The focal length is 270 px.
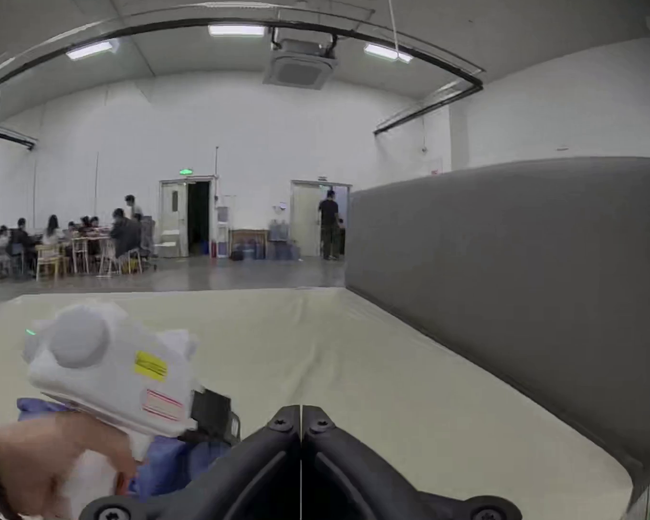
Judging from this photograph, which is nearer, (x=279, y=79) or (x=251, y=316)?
(x=251, y=316)

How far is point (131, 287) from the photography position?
3.22 metres

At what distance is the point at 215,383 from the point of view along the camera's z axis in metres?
0.49

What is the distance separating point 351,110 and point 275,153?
2686 millimetres

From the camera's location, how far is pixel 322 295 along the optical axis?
1277 mm

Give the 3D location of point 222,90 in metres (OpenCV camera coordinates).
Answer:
(-2.650, -4.716, 6.171)

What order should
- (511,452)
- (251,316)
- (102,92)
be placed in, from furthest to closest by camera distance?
(102,92)
(251,316)
(511,452)

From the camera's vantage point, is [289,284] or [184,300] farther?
[289,284]

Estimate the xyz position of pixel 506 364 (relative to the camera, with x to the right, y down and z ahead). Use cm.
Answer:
(42.1, 22.3, 50.1)

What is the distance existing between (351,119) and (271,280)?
5.72 metres

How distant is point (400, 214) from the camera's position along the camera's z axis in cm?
94.8

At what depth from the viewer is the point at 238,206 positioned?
266.25 inches

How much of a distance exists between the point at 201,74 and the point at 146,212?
4.12 metres

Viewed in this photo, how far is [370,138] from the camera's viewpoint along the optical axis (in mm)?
7627

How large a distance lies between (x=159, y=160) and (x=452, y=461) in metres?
7.78

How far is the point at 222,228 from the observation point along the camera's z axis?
6520mm

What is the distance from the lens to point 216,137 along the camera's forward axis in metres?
6.35

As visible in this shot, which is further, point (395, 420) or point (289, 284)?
point (289, 284)

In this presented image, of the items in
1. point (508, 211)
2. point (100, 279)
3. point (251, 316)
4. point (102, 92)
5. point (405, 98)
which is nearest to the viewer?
point (508, 211)

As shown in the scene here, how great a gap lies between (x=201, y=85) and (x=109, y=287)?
5944 millimetres

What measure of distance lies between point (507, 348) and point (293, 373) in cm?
49.4

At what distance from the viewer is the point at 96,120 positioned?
5.10 metres

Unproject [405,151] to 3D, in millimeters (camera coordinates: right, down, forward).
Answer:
(2567, -3437, 8016)
